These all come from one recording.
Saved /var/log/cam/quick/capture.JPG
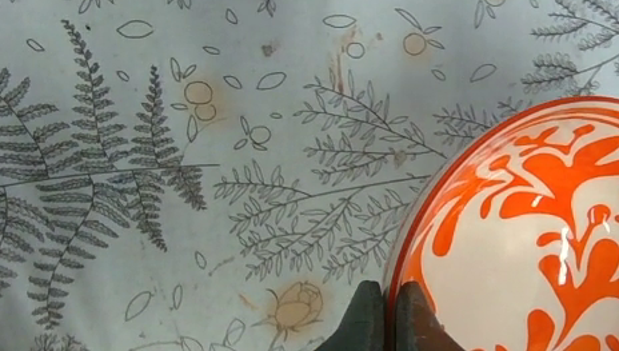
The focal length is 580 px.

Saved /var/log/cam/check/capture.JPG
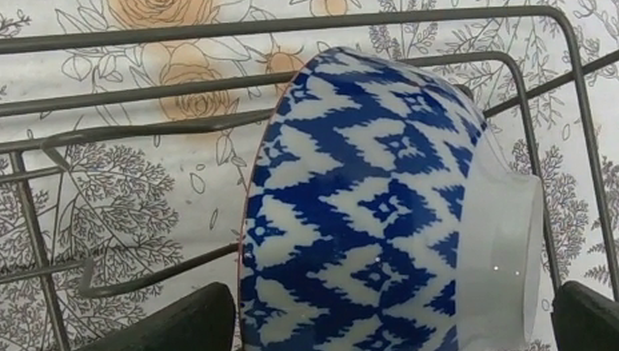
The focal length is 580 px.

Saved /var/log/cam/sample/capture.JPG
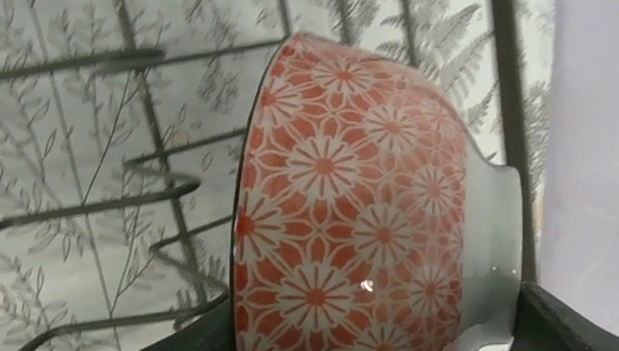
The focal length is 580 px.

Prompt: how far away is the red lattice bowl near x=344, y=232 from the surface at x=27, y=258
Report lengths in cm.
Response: 14.7

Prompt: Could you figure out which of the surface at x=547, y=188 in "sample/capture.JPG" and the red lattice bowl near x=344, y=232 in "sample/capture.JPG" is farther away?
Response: surface at x=547, y=188 in "sample/capture.JPG"

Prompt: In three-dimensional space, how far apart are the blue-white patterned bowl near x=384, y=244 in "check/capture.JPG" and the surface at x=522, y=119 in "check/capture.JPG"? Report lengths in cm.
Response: 19.4

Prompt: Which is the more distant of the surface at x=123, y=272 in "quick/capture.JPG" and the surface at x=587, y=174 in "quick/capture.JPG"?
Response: surface at x=123, y=272 in "quick/capture.JPG"

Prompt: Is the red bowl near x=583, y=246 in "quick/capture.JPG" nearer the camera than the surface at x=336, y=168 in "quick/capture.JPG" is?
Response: yes

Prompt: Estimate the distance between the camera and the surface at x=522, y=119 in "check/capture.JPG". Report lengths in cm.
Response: 28.3

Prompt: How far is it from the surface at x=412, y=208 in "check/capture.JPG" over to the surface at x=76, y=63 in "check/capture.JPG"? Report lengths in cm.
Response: 15.8

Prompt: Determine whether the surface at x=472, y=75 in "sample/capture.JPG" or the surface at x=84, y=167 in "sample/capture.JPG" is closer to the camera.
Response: surface at x=84, y=167 in "sample/capture.JPG"

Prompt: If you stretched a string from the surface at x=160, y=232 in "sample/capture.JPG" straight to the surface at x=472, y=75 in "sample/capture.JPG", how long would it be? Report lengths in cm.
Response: 19.9

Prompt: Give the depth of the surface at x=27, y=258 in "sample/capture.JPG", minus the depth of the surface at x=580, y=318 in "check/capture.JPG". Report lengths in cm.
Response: 9.3

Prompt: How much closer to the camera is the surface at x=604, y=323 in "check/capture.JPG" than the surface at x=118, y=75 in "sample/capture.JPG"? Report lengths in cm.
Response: 12.0

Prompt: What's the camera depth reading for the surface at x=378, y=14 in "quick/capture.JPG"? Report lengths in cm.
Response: 21.0

